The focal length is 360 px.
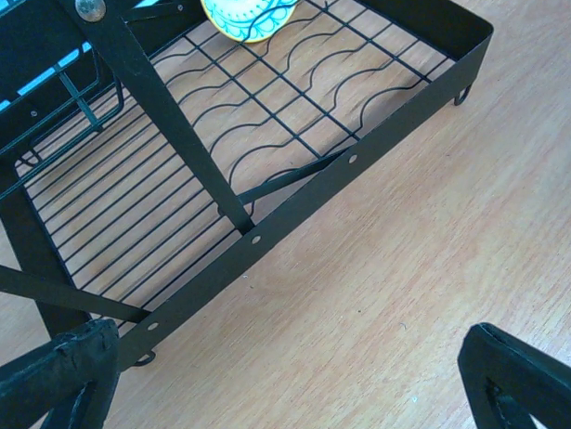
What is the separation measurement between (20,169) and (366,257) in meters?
0.395

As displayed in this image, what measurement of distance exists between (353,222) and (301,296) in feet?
0.257

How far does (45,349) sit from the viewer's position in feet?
0.241

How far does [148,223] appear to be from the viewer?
1.169 feet

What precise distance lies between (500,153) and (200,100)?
0.307m

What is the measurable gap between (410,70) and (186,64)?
0.254 metres

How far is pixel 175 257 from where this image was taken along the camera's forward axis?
336 millimetres

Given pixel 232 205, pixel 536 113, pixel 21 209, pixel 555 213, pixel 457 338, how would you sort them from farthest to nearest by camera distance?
1. pixel 21 209
2. pixel 536 113
3. pixel 555 213
4. pixel 457 338
5. pixel 232 205

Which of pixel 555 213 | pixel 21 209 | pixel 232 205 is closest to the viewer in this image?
pixel 232 205

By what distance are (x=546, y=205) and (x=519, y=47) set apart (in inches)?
6.75

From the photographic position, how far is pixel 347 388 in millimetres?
269

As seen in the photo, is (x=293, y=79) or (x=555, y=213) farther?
(x=293, y=79)

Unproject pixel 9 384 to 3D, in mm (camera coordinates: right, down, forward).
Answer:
(-48, 29, 62)

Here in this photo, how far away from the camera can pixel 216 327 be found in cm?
30.5

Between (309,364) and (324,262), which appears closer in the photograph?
(309,364)

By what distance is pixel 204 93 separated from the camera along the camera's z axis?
1.339 feet

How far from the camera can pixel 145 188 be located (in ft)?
1.222

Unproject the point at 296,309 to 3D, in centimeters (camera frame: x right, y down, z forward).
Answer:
(0.9, 7.8, 29.8)

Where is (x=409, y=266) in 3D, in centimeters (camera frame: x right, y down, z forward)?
(10.1, 4.2, 29.5)

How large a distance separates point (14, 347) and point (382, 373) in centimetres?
32.8

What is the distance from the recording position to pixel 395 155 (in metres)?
0.336

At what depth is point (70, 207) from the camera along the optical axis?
38.1 centimetres
